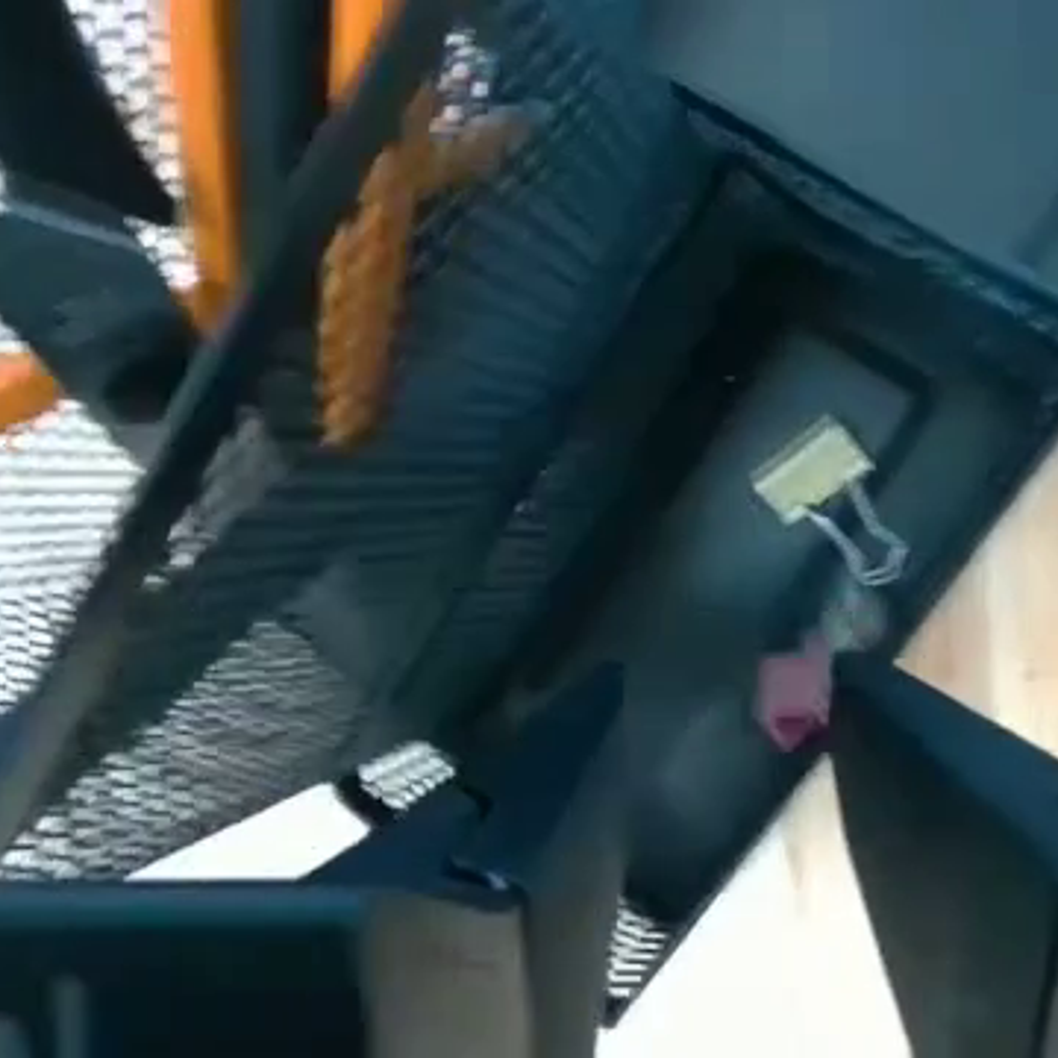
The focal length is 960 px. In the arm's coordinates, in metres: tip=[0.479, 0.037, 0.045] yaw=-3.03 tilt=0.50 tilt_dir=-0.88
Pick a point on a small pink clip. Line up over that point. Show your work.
Small pink clip: pixel (794, 697)
Going straight down, the gripper lands at: (787, 677)
Gap right in the image ≈ 0.002 m
Gap up in the image ≈ -0.003 m
Image right, in the arm's axes = (cos(yaw), sin(yaw)) = (cos(-3.03), sin(-3.03)) = (-0.994, -0.111)
Image up, in the arm's axes = (-sin(yaw), cos(yaw)) = (0.111, -0.994)
Move = gap right × image right + gap up × image up = 0.002 × (-0.994, -0.111) + (-0.003) × (0.111, -0.994) = (-0.002, 0.003) m
Goal = tip + move = (0.479, 0.037) + (-0.002, 0.003) = (0.477, 0.040) m
Distance to move = √((-0.002)² + 0.003²) = 0.004 m
Lined up before the move (within 0.02 m)? 0.004 < 0.02, so yes
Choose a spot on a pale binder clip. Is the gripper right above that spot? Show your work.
Pale binder clip: pixel (818, 486)
Going straight down, the gripper lands at: (787, 677)
Gap right in the image ≈ 0.006 m
Gap up in the image ≈ 0.028 m
Image right, in the arm's axes = (cos(yaw), sin(yaw)) = (cos(-3.03), sin(-3.03)) = (-0.994, -0.111)
Image up, in the arm's axes = (-sin(yaw), cos(yaw)) = (0.111, -0.994)
Move = gap right × image right + gap up × image up = 0.006 × (-0.994, -0.111) + 0.028 × (0.111, -0.994) = (-0.003, -0.028) m
Goal = tip + move = (0.479, 0.037) + (-0.003, -0.028) = (0.476, 0.009) m
Distance to move = √((-0.003)² + (-0.028)²) = 0.028 m
Lined up (within 0.02 m)? 0.028 ≥ 0.02, so no
